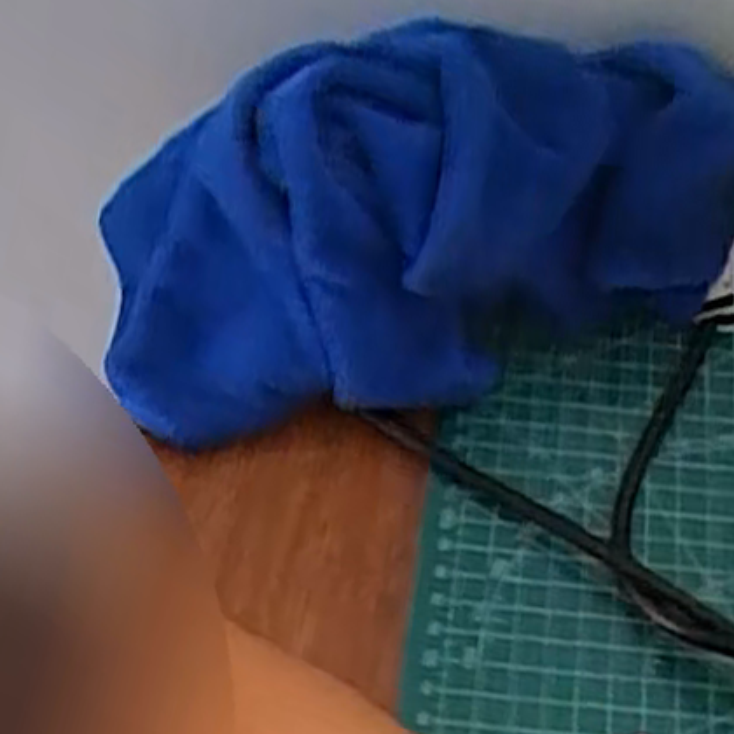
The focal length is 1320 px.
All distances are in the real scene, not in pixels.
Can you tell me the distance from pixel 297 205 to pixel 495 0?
13.6 centimetres

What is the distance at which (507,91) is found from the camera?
1.488 ft

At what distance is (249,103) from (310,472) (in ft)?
0.409

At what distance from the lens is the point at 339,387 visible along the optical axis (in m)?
0.446

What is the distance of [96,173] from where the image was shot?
33.07 inches

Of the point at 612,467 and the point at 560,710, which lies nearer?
the point at 560,710

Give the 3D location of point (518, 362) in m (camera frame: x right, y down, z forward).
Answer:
(0.053, -0.002, 0.464)

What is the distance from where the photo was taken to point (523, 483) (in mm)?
438

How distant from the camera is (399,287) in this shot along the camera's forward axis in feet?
1.403

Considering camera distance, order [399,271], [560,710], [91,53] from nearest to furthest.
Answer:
[560,710] < [399,271] < [91,53]

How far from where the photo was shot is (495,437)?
0.445 metres

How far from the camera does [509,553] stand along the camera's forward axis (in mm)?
418

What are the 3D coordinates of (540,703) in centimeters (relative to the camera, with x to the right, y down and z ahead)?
(5.1, 10.0, 38.5)

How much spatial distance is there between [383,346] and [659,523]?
0.107m

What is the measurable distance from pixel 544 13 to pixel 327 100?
0.386 feet

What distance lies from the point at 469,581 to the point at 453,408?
60mm

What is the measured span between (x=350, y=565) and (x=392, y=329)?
77 millimetres

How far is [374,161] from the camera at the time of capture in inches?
16.92

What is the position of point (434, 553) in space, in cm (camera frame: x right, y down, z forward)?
(2.2, 6.0, 42.1)

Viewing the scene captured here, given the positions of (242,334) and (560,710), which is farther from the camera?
(242,334)

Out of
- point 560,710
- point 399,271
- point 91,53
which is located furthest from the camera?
point 91,53

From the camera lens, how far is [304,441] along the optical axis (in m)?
0.447

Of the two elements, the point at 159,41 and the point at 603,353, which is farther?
the point at 159,41
